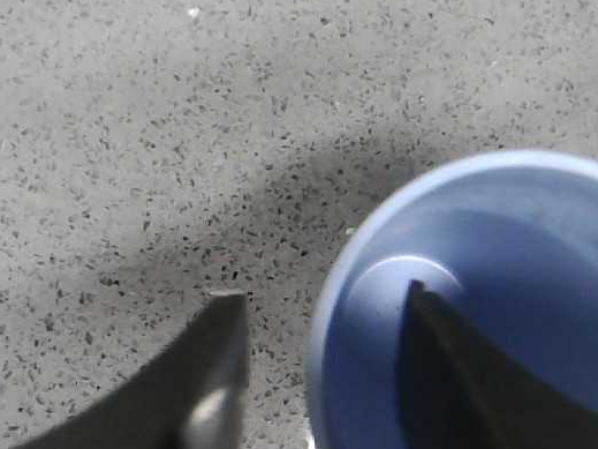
What's the distance to the point at (x=112, y=189) from the camera position?
A) 20 cm
B) 12 cm
C) 33 cm
Answer:
A
what is distance of the point at (x=501, y=131) to the camera
A) 5 cm
B) 10 cm
C) 45 cm
D) 21 cm
Answer:
D
Which of the point at (x=308, y=388) or the point at (x=470, y=186) is the shorter distance from the camera?
A) the point at (x=308, y=388)
B) the point at (x=470, y=186)
Answer:
A
How far off is the point at (x=24, y=327) from whoever took this picture?
A) 20 cm
B) 13 cm
Answer:
A
How far away from the viewer does the point at (x=255, y=107) sit?
A) 12 cm
B) 21 cm
C) 63 cm
D) 36 cm
Answer:
B
What's the distance between the point at (x=255, y=107) and the point at (x=112, y=189)?
A) 6 cm
B) 22 cm
C) 3 cm
D) 11 cm
Answer:
A
How far away from the viewer does the point at (x=348, y=380) sit?
A) 18 cm
B) 11 cm
Answer:
A
How far from the point at (x=501, y=131) is the point at (x=470, y=186)?
A) 5 cm
B) 10 cm
Answer:
B
